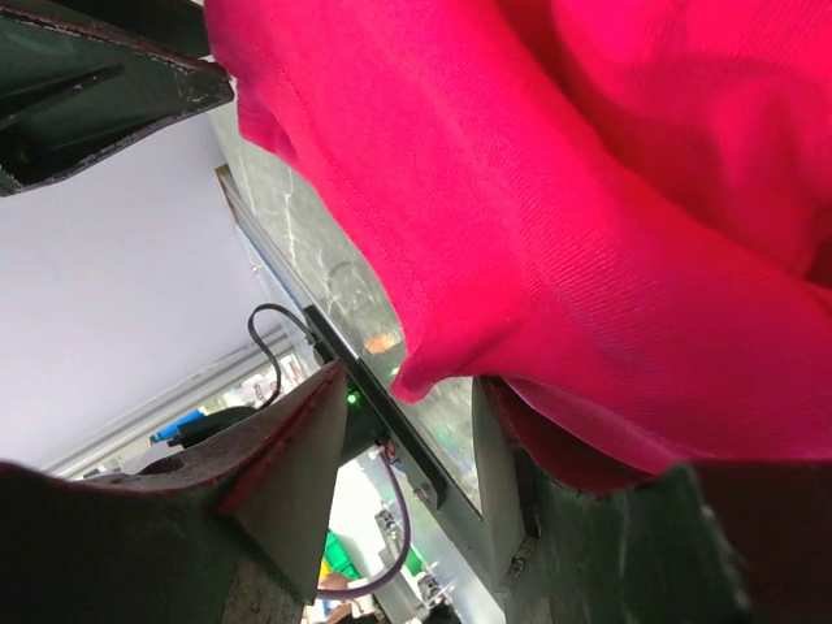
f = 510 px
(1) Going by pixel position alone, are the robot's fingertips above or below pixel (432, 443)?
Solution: Above
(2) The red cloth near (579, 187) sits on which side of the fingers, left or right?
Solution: Right
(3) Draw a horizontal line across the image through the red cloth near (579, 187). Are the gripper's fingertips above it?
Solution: No
